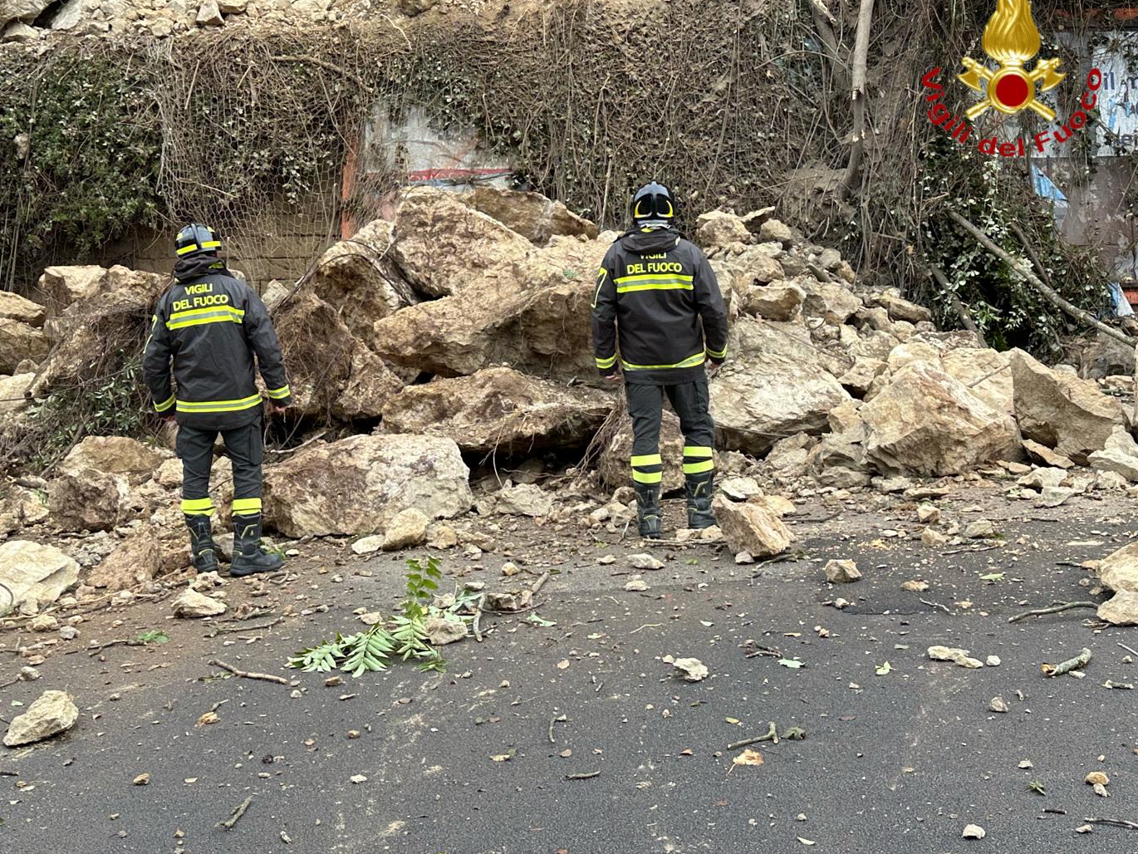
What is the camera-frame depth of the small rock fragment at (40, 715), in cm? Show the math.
Edge pixels: (7, 746), (69, 694)
True size across the line of sight ≈ 28.3 cm
Size in pixels = √((69 - 7)² + (746 - 694)²) = 81 px
Focal length ≈ 1060 px
Depth = focal length × true size / size in pixels = 1060 × 28.3 / 81 = 370.3 cm
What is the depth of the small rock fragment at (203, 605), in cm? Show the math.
Edge pixels: (171, 607), (227, 607)
True size across the line of sight ≈ 26.1 cm
Size in pixels = 227 - 171 = 56 px
Depth = focal length × true size / size in pixels = 1060 × 26.1 / 56 = 494.0 cm
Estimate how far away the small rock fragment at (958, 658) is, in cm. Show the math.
Edge pixels: (926, 650), (982, 663)
True size across the line of sight ≈ 20.7 cm
Size in pixels = √((982 - 926)² + (663 - 650)²) = 57 px
Depth = focal length × true size / size in pixels = 1060 × 20.7 / 57 = 384.9 cm
